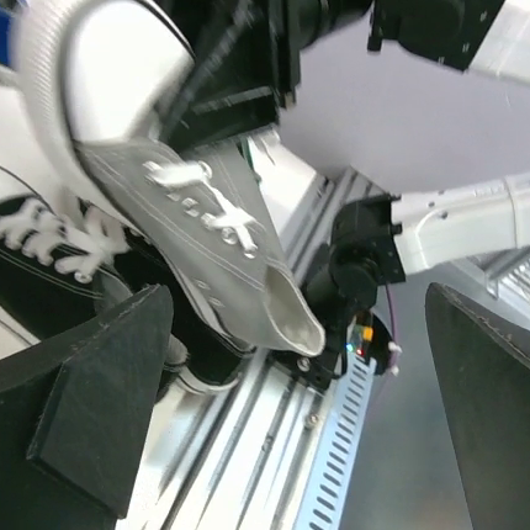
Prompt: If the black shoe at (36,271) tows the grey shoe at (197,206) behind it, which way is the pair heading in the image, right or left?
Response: left

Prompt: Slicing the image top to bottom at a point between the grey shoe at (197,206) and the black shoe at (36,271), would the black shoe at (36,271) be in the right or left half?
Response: left

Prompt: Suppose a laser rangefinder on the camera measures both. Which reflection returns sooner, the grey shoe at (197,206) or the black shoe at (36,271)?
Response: the grey shoe

